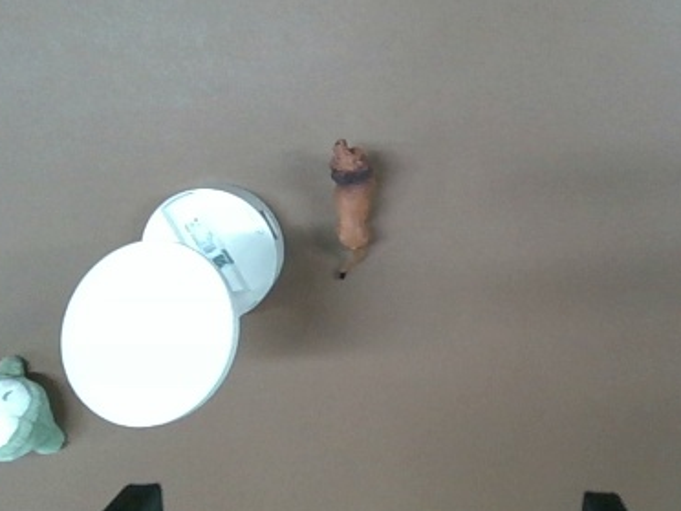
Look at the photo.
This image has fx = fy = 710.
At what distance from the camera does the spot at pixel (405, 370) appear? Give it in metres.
roughly 0.672 m
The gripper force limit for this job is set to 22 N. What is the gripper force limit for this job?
22 N
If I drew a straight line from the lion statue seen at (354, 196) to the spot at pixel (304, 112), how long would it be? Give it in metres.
roughly 0.101 m
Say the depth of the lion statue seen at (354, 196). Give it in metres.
roughly 0.579 m
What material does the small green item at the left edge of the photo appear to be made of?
It appears to be made of soft, plush fabric.
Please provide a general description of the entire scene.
The photo shows a plain brownish surface viewed from above, with an orange-brown animal figurine near the centre and two white round objects overlapping to its left. A green and white soft toy is partly visible at the left edge, and two dark gripper tips appear along the bottom edge.
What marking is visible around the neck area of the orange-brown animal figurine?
There is a dark brown band around its neck area.
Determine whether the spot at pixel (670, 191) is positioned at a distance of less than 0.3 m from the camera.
nope
